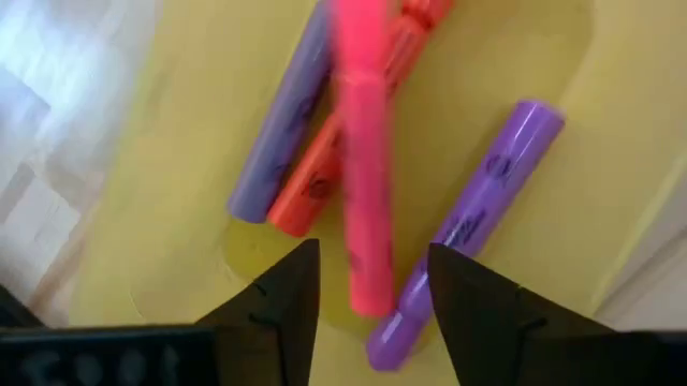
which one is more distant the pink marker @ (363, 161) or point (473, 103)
point (473, 103)
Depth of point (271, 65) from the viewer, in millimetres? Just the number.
144
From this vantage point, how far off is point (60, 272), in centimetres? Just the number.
17.7
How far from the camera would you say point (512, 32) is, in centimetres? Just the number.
12.6
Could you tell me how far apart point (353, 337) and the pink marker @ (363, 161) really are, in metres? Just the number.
0.086
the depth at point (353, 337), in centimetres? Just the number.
15.4
